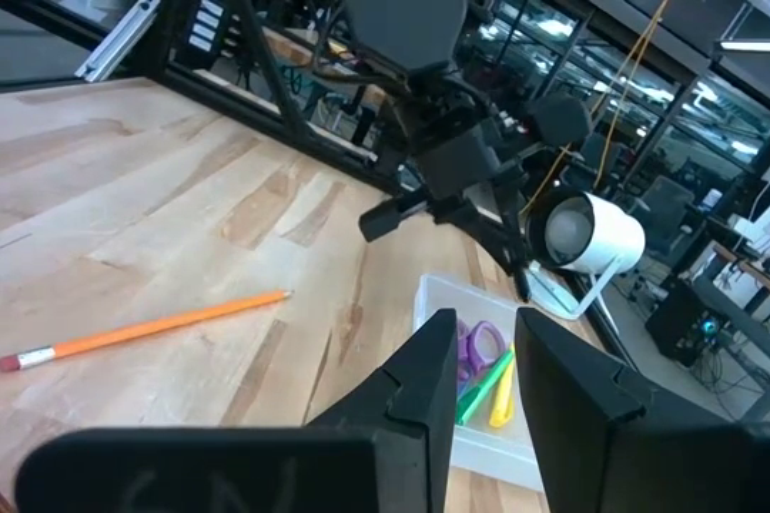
If the photo were flipped horizontally, which side would the orange pencil at pixel (34, 356) be on, right or left?

Right.

Which way should the camera pan to bring the orange pencil at pixel (34, 356) to the middle of the frame: right or left?

Left.

